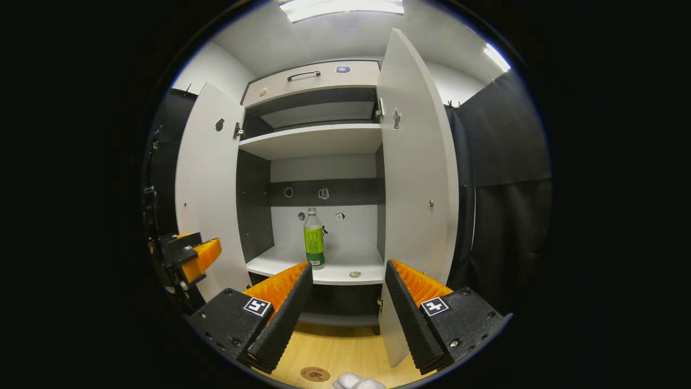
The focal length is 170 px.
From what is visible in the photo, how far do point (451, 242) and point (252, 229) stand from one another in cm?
57.4

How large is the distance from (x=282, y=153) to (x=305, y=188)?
0.192 m

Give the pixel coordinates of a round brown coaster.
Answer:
[315,373]

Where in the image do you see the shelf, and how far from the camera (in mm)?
(329,272), 443 mm

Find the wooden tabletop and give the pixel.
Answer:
(340, 351)

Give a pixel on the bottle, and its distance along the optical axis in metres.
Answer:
(313, 240), 0.477 metres

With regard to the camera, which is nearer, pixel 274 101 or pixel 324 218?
pixel 274 101

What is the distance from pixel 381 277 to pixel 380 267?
0.218ft

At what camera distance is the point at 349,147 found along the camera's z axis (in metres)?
0.539

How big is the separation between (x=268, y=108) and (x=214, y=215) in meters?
0.454

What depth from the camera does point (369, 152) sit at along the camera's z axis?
1.966 ft

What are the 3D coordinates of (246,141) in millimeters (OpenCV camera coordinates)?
(-305, -232, 390)

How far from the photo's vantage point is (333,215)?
2.159ft

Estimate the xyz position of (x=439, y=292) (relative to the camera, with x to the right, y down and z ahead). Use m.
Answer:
(0.064, 0.066, 0.081)

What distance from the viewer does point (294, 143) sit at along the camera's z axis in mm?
466

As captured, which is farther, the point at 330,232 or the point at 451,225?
the point at 330,232

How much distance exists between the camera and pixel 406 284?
0.101m

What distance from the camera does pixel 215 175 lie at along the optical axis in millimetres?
312

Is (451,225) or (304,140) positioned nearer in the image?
(451,225)

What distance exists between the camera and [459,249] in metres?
0.938

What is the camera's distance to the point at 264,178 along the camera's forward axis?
590 millimetres
